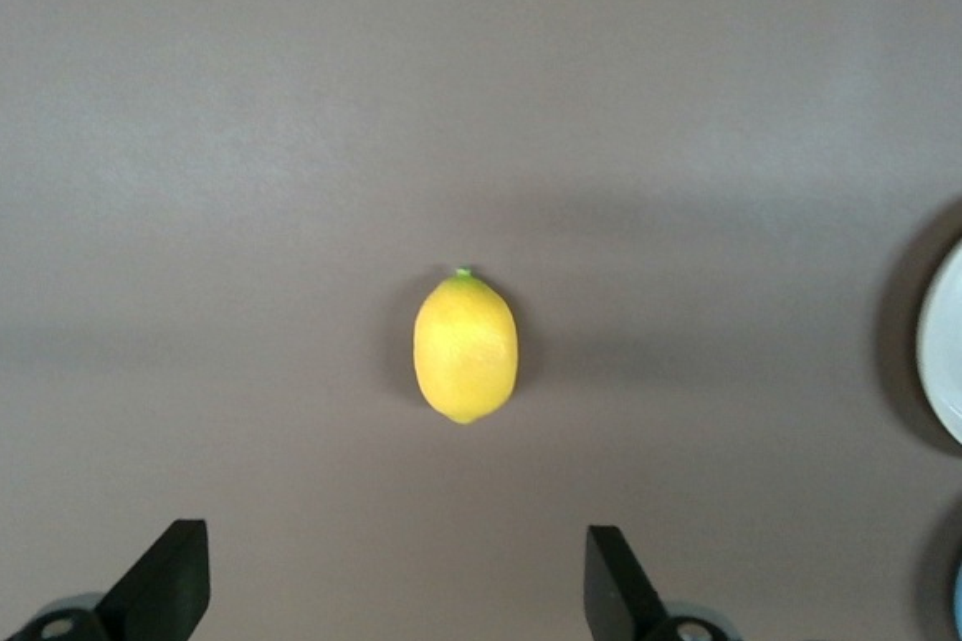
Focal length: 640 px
- TCP move to the lemon at <466, 347> (L/R, U/D, F/B) (cm; use signs: + is left and down and forward): (-2.6, -2.6, +20.2)
